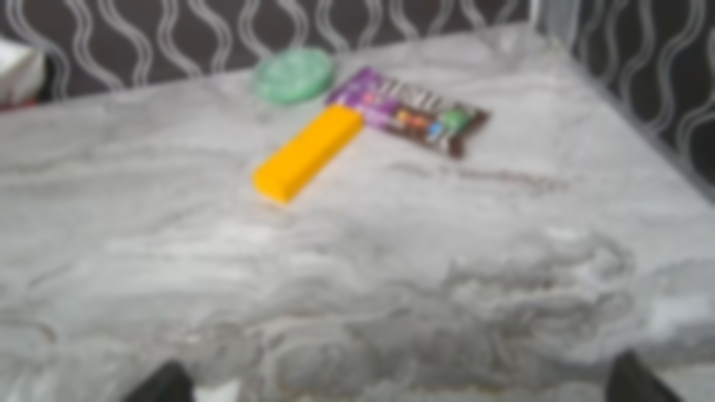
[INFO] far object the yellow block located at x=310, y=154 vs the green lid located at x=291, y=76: green lid
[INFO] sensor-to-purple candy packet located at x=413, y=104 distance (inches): 13
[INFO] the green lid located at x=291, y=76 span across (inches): 3
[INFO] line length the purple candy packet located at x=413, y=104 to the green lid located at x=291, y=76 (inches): 5
